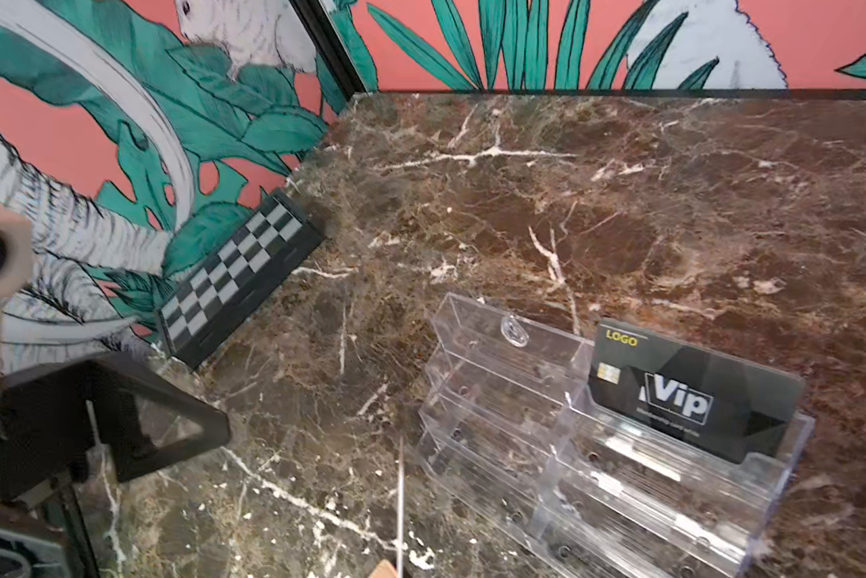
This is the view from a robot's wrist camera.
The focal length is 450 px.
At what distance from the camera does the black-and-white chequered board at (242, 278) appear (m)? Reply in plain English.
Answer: The black-and-white chequered board at (242, 278) is at a depth of 0.582 metres.
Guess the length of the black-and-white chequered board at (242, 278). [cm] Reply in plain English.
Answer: From one end to the other, the black-and-white chequered board at (242, 278) is roughly 23.6 centimetres.
